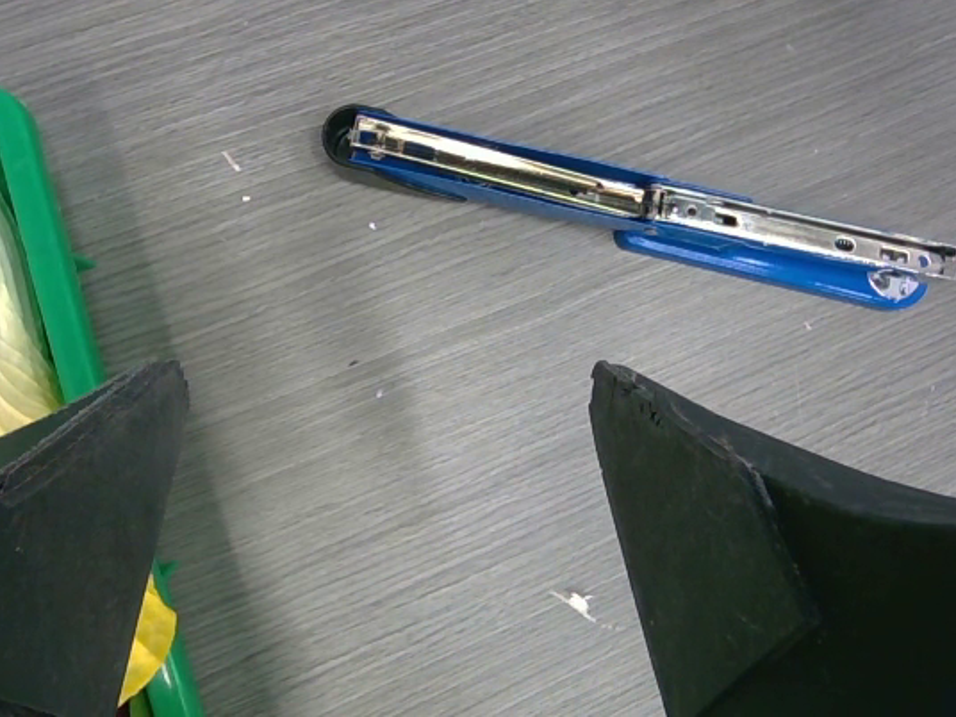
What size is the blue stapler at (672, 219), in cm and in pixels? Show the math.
Physical span ≈ 27.9 cm
Edge pixels: (323, 136), (927, 280)
Span in pixels = √((927 − 323)² + (280 − 136)²) = 621 px
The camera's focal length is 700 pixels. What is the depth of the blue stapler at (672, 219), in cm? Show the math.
Distance from the camera = focal length × physical span / span in pixels = 700 × 27.9 / 621 = 31.4 cm
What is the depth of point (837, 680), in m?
0.07
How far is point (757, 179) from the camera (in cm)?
33.1
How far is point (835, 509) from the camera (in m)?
0.07
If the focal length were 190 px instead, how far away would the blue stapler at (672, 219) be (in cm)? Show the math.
Distance from the camera = focal length × physical span / span in pixels = 190 × 27.9 / 621 = 8.5 cm
